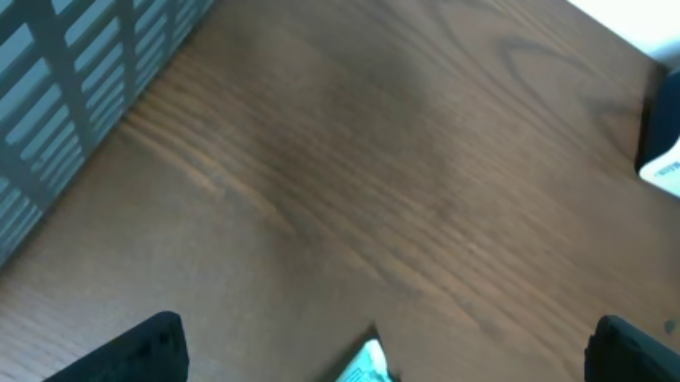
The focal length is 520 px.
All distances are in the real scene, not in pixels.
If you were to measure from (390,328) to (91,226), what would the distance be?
0.707 ft

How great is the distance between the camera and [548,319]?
419 mm

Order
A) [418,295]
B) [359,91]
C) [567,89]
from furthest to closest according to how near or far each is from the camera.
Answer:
[567,89], [359,91], [418,295]

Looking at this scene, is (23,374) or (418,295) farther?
(418,295)

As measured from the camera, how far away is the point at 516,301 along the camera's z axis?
41.5 centimetres

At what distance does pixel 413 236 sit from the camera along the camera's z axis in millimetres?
405

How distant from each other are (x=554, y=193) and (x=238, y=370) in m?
0.299

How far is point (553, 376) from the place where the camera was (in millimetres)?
408

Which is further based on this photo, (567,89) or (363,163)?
(567,89)

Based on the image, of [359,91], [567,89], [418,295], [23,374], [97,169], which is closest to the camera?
[23,374]

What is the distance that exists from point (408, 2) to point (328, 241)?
22.9cm

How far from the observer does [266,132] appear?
0.393 m

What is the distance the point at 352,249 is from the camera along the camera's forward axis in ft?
1.279

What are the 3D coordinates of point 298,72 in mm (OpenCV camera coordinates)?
(-32, -95, 411)

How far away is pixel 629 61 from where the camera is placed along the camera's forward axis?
514 mm

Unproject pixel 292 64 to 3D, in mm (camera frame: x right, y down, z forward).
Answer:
(-37, -101, 411)

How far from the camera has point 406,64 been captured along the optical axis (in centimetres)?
43.9

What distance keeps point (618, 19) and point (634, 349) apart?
0.532 m

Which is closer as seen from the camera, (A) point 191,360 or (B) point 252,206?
(A) point 191,360

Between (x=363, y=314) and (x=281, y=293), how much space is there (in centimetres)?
6.2

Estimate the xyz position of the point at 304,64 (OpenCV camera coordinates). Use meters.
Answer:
(-0.028, -0.102, 0.414)

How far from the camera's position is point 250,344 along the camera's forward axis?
1.172 ft

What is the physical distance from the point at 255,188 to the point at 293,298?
8.3 cm
